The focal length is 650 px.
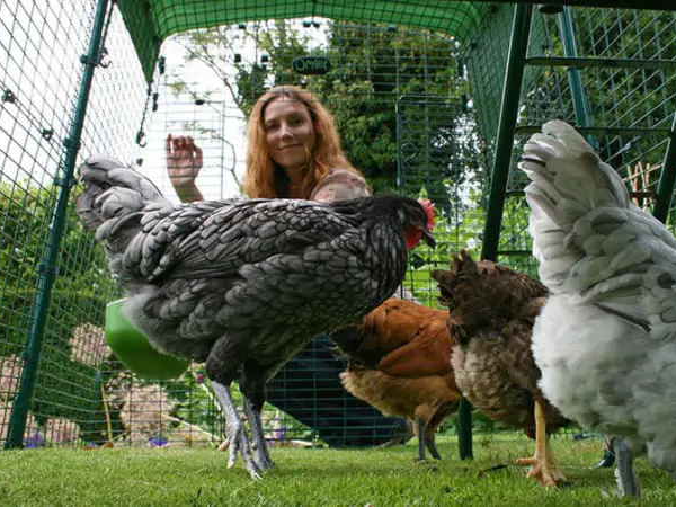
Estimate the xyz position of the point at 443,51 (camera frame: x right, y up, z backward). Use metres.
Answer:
(0.90, 1.73, -5.50)

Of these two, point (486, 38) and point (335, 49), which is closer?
point (486, 38)

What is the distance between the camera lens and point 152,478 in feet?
7.27

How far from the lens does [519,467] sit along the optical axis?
2750 millimetres

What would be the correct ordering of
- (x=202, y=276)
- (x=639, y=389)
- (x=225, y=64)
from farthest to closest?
(x=225, y=64)
(x=202, y=276)
(x=639, y=389)

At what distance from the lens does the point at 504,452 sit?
138 inches

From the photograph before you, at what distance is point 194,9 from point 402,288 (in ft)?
8.67

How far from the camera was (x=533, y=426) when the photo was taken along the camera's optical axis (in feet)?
9.55

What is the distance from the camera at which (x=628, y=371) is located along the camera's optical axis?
1.75 m

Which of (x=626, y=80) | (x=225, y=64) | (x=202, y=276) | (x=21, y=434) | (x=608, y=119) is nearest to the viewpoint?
(x=202, y=276)

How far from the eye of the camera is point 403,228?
2722 millimetres

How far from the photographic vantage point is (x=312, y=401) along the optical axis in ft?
15.8

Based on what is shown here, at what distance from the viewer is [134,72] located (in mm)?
4958

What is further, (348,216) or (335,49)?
(335,49)

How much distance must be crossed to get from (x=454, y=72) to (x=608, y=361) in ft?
15.3

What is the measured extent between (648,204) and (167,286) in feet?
7.71

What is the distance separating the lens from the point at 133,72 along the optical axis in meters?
4.93

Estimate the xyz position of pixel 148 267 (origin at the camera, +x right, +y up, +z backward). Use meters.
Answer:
(-0.78, -0.06, -2.73)

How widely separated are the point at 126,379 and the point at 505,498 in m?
4.87

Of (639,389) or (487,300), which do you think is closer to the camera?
(639,389)

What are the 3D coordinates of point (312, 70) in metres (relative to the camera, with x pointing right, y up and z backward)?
(-0.18, 1.30, -4.61)

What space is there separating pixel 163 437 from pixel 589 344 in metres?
4.73

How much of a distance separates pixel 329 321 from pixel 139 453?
1.66 metres
